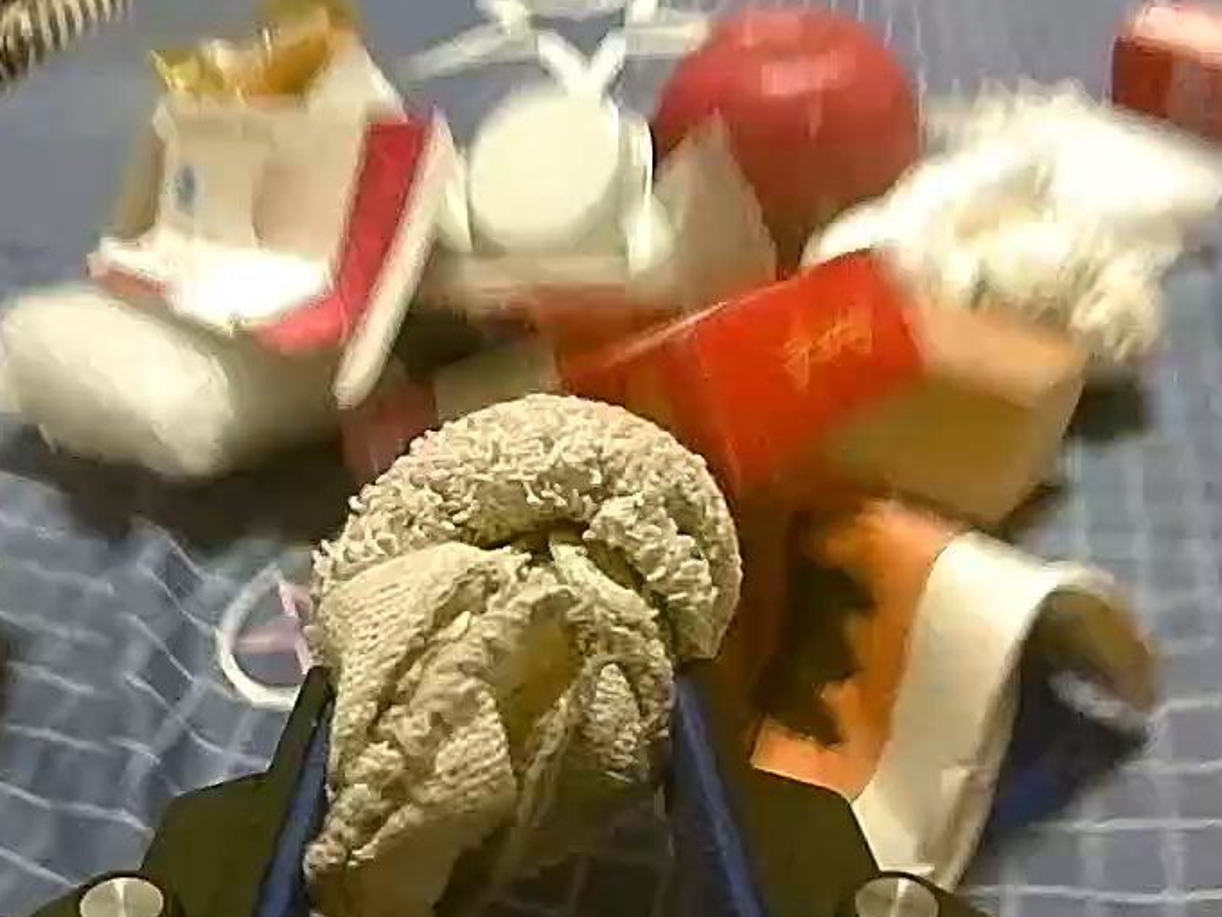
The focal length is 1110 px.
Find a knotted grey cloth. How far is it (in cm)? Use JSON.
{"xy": [511, 606], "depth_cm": 11.0}
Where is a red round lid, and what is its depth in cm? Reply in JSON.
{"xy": [789, 112], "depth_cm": 25.9}
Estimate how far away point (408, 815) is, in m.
0.096
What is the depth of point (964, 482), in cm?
18.6
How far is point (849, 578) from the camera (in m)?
0.158
